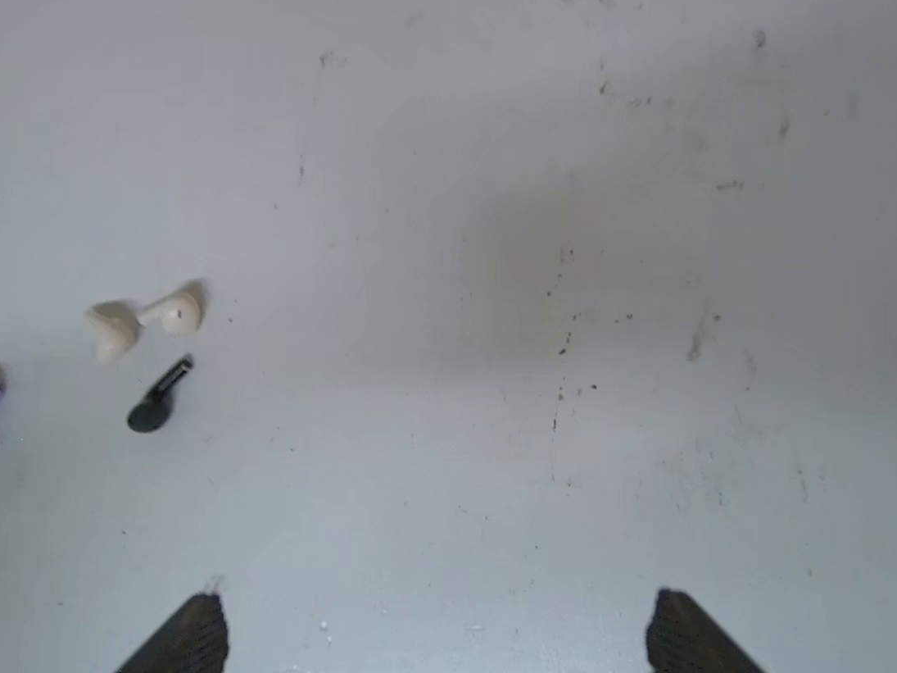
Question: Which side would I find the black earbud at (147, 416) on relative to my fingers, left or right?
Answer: left

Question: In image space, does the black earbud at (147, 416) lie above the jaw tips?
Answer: yes

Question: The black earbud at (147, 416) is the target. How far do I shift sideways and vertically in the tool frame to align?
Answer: left by 120 millimetres and down by 54 millimetres

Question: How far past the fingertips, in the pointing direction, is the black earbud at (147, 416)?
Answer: approx. 128 millimetres

